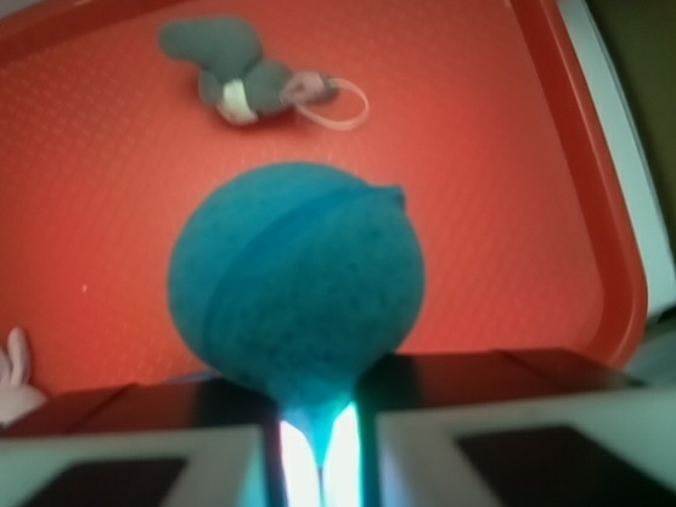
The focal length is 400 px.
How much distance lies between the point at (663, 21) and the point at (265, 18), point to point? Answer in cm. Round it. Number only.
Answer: 23
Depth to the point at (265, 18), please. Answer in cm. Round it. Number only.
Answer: 23
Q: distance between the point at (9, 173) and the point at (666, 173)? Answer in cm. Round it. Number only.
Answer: 41
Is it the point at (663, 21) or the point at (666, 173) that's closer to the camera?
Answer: point at (663, 21)
